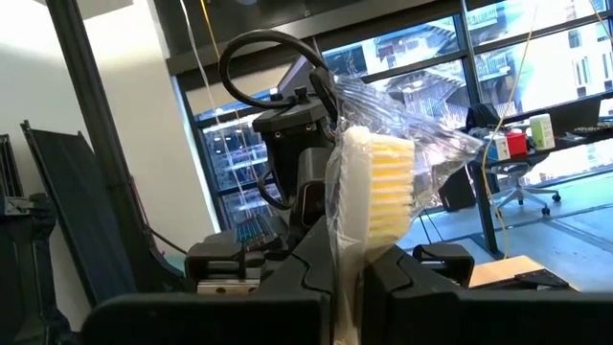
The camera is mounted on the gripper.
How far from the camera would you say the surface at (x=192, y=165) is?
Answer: 3540 millimetres.
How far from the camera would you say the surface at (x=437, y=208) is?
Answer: 3532 millimetres.
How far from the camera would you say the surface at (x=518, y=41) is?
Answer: 3328 millimetres.
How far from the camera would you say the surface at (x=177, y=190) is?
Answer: 3552 millimetres.
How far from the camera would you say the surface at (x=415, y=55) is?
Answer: 3389 millimetres.
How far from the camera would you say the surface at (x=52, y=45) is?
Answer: 2817 millimetres.
